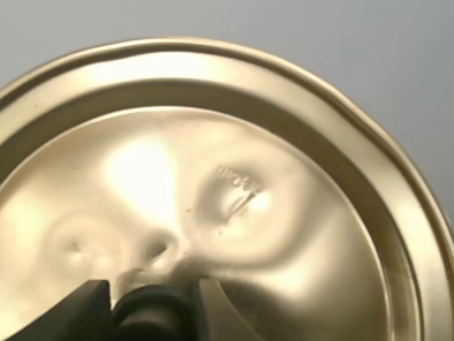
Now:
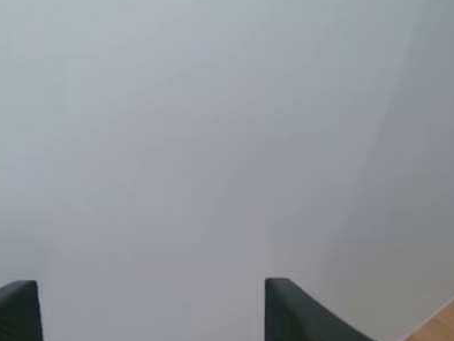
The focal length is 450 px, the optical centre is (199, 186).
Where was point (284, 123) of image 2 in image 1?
[384, 108]
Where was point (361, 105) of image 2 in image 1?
out of view
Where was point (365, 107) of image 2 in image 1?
out of view
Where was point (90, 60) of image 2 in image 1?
[125, 25]
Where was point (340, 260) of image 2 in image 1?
hidden
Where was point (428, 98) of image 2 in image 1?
out of view
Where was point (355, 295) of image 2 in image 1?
hidden
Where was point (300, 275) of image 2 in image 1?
hidden
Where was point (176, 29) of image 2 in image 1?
out of view
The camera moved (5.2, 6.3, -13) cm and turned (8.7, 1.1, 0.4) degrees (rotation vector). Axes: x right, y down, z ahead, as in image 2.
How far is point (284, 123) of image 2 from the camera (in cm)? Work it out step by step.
Match in image 1: (384, 108)
Lens distortion: small
Corrected for the turn = (384, 108) rotated by (-8.7, -1.1, -0.4) degrees = (371, 176)
Disparity in x = 371 - 284 = 87 px
Pixels from centre = 371 - 199 = 172 px
Depth = (focal length * move right - pixels from centre * move ahead) / disparity = (450 * 5.2 - 172 * (-13)) / 87 = (2340 - (-2236)) / 87 = 4576 / 87 = 52.6 cm
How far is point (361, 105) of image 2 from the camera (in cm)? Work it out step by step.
Match in image 1: out of view, so can't triangulate
Depth by eye ~ 53.6 cm
